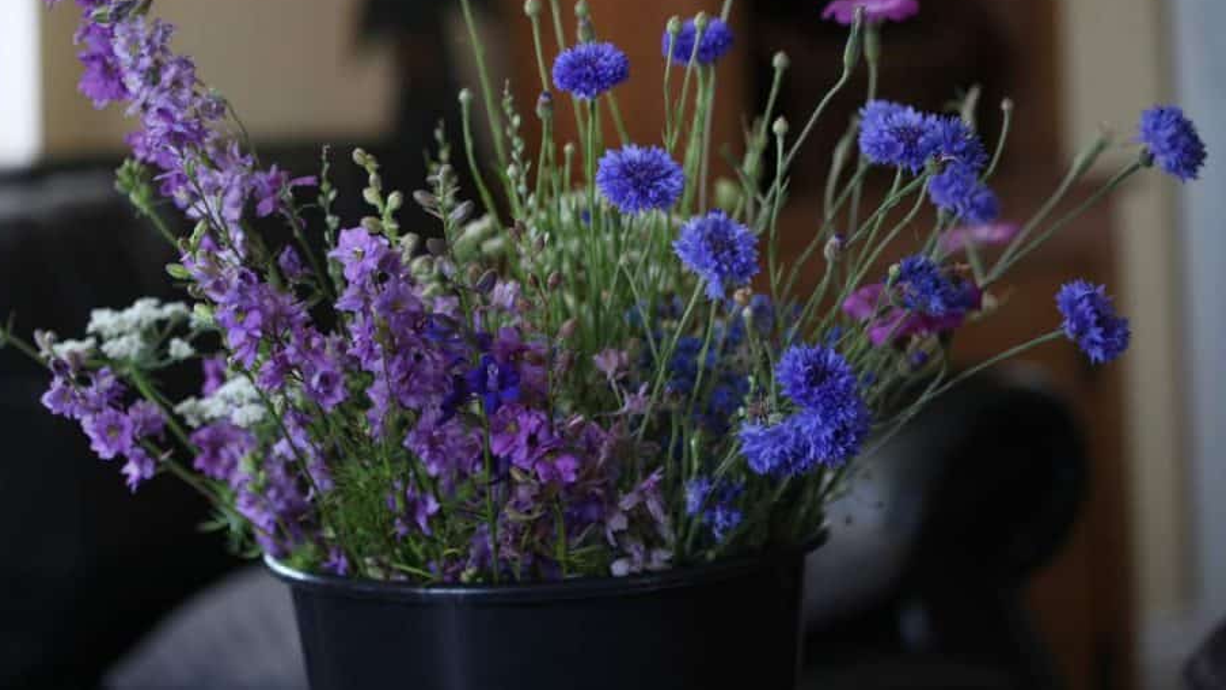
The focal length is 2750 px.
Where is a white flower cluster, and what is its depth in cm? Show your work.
Location: (131, 333)
Opposite edges: (53, 347), (188, 319)
Size in pixels = sqrt((188 - 53)**2 + (347 - 319)**2) = 138 px
Actual size ~ 6.8 cm
Depth = focal length * actual size / size in pixels = 2750 * 6.8 / 138 = 135.5 cm
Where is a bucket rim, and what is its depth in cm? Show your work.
Location: (543, 587)
Opposite edges: (281, 579), (823, 541)
Size in pixels = sqrt((823 - 281)**2 + (579 - 541)**2) = 543 px
Actual size ~ 24.5 cm
Depth = focal length * actual size / size in pixels = 2750 * 24.5 / 543 = 124.1 cm
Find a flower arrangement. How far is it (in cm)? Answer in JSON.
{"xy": [535, 300], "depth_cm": 128.5}
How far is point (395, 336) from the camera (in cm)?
122.0
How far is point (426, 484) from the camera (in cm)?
127.8
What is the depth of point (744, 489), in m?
1.305
